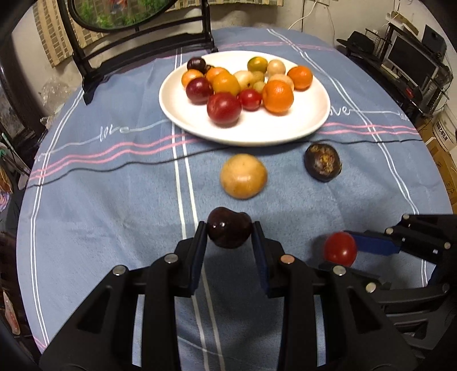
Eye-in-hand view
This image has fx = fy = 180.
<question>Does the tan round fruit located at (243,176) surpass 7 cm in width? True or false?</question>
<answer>false</answer>
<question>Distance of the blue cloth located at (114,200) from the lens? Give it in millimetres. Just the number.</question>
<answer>174</answer>
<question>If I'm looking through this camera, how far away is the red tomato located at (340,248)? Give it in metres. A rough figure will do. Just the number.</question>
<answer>0.10</answer>
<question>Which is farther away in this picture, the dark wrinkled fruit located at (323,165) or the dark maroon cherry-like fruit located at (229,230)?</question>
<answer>dark wrinkled fruit</answer>
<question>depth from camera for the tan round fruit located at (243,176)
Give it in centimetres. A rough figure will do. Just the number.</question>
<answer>16</answer>
